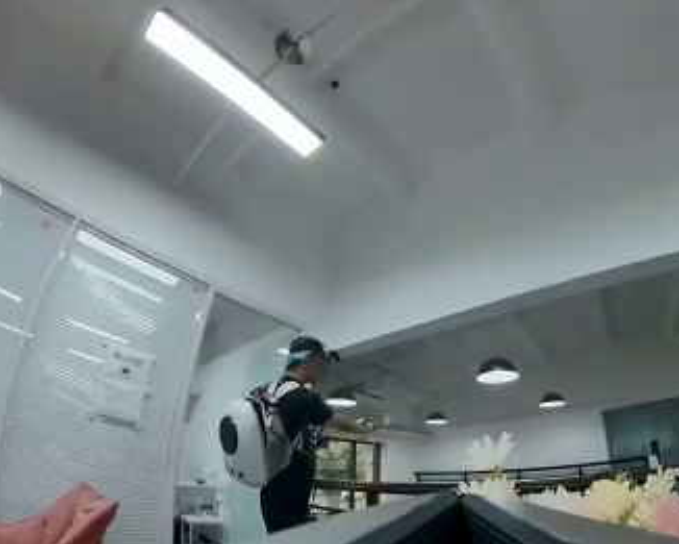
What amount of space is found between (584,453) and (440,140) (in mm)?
6392

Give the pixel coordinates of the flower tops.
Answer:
(623,501)

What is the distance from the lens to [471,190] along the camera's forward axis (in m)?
2.64

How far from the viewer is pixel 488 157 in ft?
8.82

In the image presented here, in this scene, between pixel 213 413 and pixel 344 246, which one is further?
pixel 344 246

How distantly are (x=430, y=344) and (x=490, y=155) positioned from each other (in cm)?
394.0

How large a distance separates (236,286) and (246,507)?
2005 millimetres

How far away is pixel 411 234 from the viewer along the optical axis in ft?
9.74

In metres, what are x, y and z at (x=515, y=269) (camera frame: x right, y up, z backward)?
(1.176, 0.055, -1.935)

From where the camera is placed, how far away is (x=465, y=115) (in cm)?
256.1

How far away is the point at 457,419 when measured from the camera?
6558mm

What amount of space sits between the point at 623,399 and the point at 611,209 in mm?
5572

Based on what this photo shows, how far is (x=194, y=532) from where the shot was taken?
2.98 metres

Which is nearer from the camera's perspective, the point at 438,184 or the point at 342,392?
the point at 438,184

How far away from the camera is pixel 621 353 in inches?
184.49

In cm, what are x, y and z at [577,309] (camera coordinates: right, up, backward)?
(386.8, -47.6, -417.2)

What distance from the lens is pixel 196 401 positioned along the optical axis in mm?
2536

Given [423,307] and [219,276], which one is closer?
[423,307]
